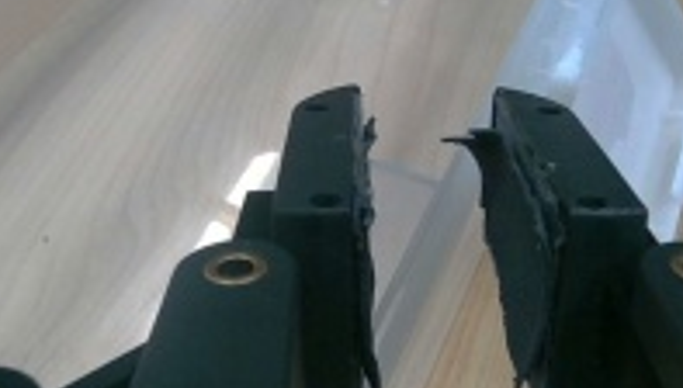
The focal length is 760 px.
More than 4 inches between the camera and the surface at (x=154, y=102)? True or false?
True

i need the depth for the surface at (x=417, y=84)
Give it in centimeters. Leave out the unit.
25.5

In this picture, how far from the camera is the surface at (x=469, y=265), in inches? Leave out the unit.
8.4

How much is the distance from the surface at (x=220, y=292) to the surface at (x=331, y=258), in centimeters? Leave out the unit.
1.4

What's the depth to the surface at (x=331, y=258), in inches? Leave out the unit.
3.3

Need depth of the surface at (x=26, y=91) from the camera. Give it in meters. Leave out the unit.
0.257

